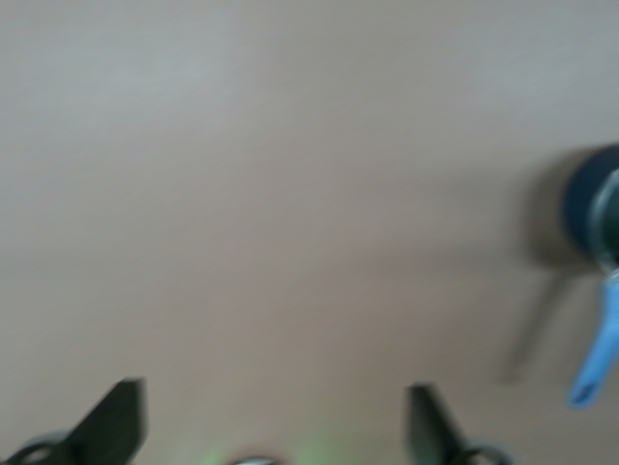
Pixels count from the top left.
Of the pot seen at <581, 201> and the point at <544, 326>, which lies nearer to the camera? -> pot seen at <581, 201>
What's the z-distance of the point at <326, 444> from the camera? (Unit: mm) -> 701
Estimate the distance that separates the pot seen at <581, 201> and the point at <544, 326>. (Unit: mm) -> 199
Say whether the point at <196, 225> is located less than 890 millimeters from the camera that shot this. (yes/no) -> yes
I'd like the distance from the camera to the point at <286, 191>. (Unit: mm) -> 605
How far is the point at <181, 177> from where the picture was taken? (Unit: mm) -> 602
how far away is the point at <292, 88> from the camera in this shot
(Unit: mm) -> 572
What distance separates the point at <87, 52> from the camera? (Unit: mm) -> 566
